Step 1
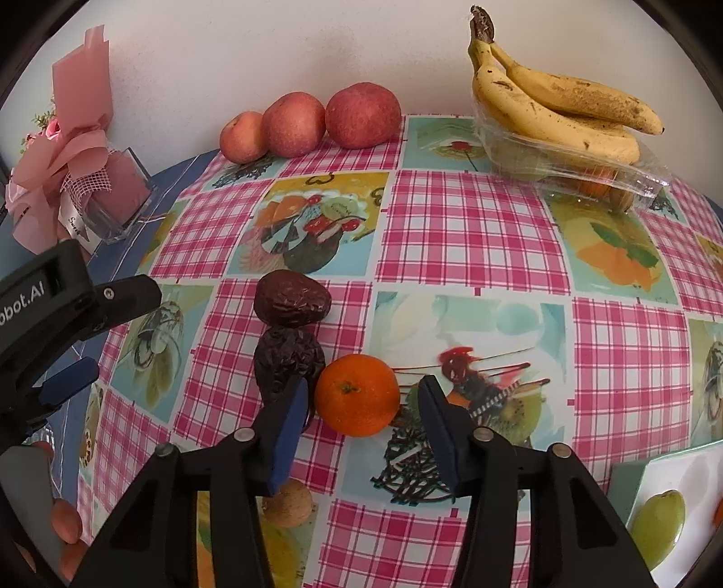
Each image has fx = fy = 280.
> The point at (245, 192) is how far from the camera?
Around 25.2 cm
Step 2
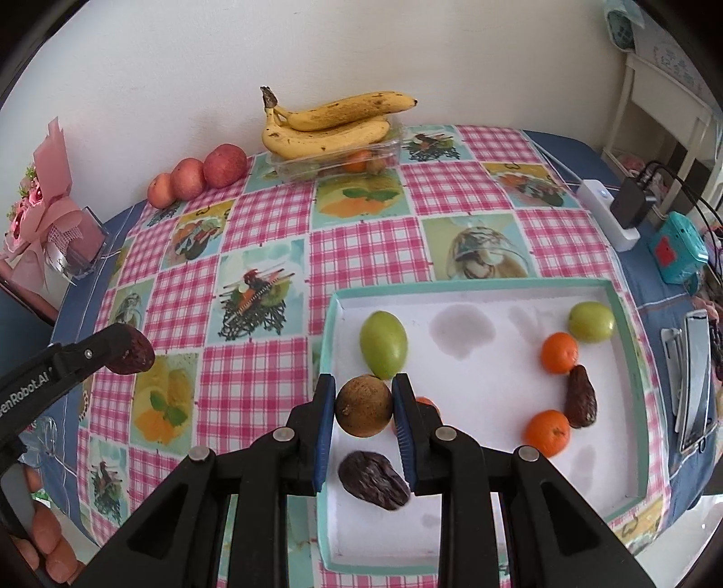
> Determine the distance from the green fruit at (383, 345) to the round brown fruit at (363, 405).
Around 9.8 cm
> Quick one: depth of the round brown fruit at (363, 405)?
Around 10.8 cm
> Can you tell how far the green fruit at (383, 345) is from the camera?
Around 20.4 cm
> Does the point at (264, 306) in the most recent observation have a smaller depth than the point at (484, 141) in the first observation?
No
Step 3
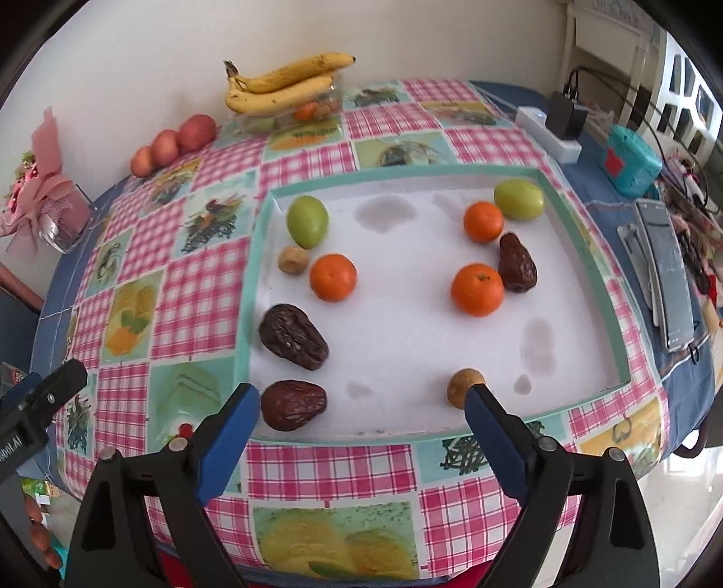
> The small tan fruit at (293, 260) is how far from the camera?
Around 22.1 cm
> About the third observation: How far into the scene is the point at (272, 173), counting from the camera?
Around 31.0 cm
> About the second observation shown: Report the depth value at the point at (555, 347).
Around 18.6 cm
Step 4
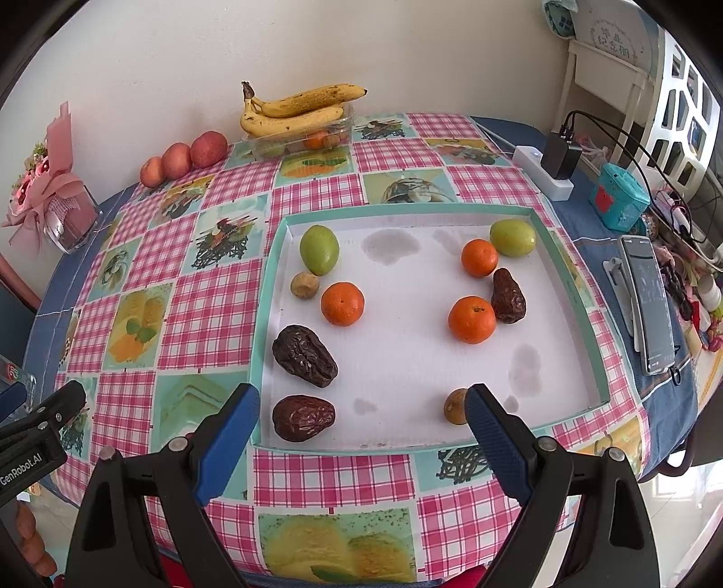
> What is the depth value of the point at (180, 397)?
Around 21.9 cm
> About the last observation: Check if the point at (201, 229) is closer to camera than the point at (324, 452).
No
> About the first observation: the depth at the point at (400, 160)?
Around 23.0 cm
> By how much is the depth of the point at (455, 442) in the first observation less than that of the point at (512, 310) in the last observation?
13.4 cm
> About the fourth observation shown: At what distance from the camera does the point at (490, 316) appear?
Around 20.0 cm
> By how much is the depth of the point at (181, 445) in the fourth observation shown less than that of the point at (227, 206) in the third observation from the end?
30.4 cm
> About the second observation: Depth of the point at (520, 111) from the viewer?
Around 35.8 cm
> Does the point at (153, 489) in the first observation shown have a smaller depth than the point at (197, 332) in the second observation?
Yes
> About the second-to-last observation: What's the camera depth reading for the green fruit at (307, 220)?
Around 22.1 cm
